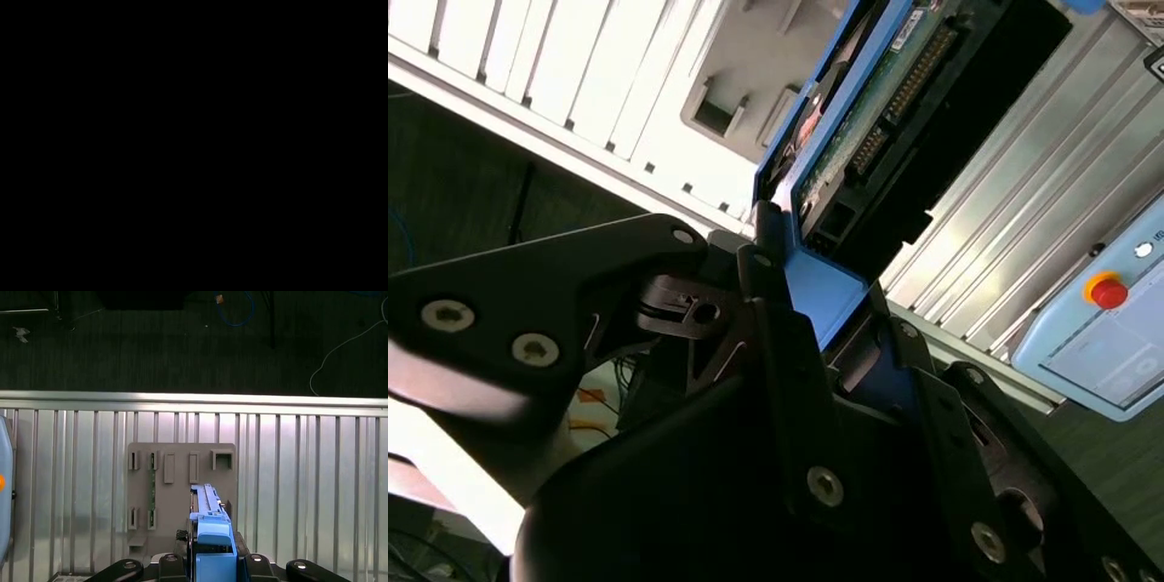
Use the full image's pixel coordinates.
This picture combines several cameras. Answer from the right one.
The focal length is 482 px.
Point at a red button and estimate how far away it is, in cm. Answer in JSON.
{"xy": [1106, 293], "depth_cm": 45.7}
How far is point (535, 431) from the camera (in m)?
0.068
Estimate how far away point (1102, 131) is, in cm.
44.1
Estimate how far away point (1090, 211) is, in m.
0.481
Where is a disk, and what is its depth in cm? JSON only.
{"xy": [867, 115], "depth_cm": 13.2}
